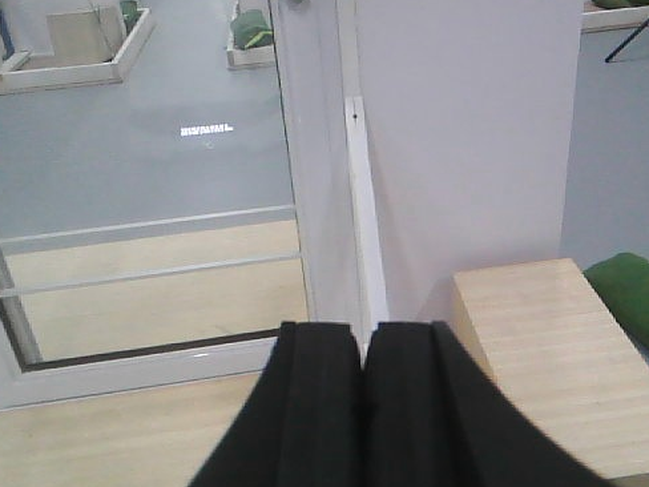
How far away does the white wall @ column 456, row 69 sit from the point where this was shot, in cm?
The camera is 111.2 cm from the white wall @ column 456, row 69.
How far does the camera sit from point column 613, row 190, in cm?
Maybe 194.7 cm.
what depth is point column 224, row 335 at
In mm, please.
1387 mm.
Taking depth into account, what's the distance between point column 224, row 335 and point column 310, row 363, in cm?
roughly 131.0 cm
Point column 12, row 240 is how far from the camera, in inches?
It's roughly 48.4 in from the lens.
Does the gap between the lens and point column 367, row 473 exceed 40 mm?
Yes
